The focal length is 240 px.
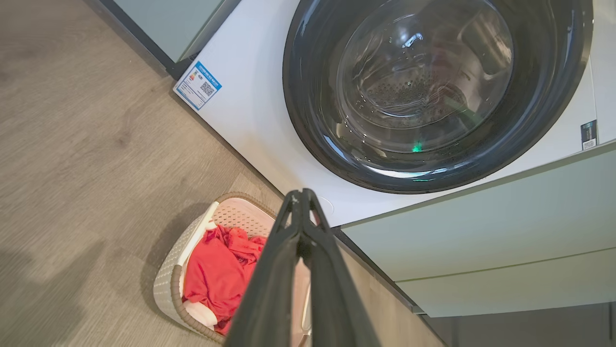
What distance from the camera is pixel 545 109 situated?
1.209ft

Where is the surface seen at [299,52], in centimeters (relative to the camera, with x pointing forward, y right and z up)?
(40.9, -1.2, 19.8)

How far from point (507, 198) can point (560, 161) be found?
5.39 inches

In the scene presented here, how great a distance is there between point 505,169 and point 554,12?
12.32 inches

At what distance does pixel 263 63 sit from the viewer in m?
0.462

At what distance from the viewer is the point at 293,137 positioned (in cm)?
56.3

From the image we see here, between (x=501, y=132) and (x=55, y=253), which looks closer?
(x=55, y=253)

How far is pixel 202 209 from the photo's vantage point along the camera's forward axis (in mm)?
537

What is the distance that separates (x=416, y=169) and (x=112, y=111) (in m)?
0.646

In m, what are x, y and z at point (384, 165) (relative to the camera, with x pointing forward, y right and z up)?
(0.524, 0.172, 0.001)

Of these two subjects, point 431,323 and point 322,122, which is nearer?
point 322,122

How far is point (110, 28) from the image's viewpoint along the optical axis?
52.7 cm

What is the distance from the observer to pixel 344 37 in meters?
0.405

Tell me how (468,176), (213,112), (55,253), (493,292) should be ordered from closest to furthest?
(55,253), (468,176), (213,112), (493,292)

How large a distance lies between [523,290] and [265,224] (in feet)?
3.389

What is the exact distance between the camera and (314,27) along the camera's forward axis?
1.243ft

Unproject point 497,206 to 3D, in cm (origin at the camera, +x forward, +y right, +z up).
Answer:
(59.1, 49.0, -10.5)

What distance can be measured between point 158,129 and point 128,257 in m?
0.278

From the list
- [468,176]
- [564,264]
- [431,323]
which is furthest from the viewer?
[431,323]

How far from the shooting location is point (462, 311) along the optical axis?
1.059 metres

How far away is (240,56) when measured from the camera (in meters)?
0.464

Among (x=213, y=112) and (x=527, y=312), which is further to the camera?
(x=527, y=312)

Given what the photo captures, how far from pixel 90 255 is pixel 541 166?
33.98 inches
